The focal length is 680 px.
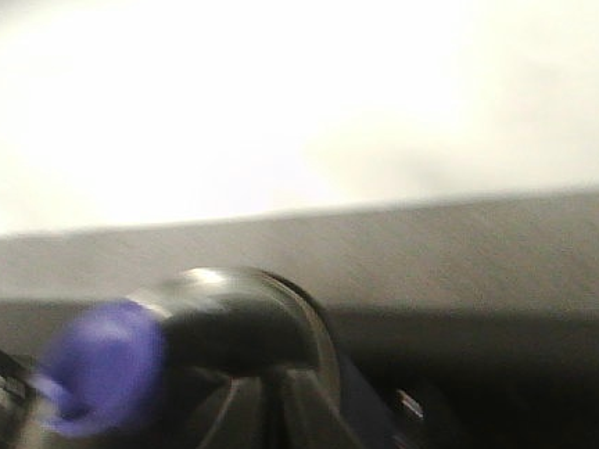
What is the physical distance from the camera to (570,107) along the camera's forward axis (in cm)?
44.5

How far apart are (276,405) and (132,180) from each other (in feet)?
1.912

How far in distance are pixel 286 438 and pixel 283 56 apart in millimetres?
415

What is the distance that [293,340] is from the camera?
31.8 cm

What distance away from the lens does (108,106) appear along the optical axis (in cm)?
58.6

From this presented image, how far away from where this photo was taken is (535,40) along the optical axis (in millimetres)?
417

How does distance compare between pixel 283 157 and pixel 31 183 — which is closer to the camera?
pixel 283 157

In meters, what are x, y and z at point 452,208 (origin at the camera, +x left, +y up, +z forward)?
(-0.119, 0.012, 0.532)

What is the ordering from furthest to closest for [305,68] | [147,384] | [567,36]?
[305,68]
[567,36]
[147,384]

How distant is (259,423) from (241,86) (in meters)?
0.447

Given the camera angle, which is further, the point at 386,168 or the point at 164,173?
the point at 164,173

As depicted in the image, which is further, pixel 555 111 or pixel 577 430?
pixel 555 111

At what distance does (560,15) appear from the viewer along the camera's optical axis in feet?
1.316

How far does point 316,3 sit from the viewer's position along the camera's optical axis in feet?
1.464

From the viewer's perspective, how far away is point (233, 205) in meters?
0.639

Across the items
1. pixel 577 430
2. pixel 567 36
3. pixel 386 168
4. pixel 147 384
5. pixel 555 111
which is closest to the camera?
pixel 147 384

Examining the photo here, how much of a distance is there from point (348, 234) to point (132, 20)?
24.0cm

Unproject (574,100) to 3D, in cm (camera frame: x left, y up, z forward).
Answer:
(-17.4, 7.8, 44.0)

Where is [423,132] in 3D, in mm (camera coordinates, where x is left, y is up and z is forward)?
(-90, 67, 499)

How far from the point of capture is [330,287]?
54.1 centimetres

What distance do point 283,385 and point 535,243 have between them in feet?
1.303

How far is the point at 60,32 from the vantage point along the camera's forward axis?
0.537 metres

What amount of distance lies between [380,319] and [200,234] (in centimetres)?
25.6
